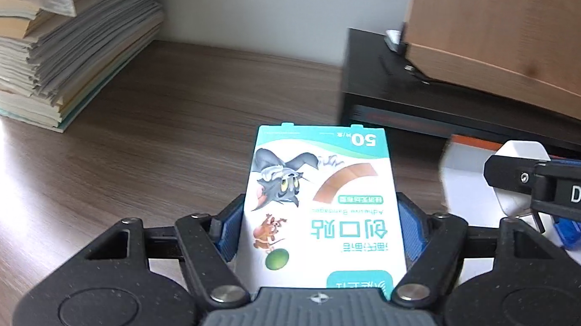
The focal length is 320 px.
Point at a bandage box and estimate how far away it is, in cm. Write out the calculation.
Position in the image: (323, 203)
Opposite edges: (243, 207), (398, 212)
Apparent span = √((398 - 243)² + (212 - 207)²) = 155 px
True span ≈ 6.6 cm
Depth = focal length × true span / apparent span = 320 × 6.6 / 155 = 13.6 cm
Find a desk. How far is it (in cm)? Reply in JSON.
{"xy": [155, 110], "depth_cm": 36.6}
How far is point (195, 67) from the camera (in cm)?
46.1
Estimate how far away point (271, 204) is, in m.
0.131
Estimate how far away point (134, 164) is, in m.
0.292
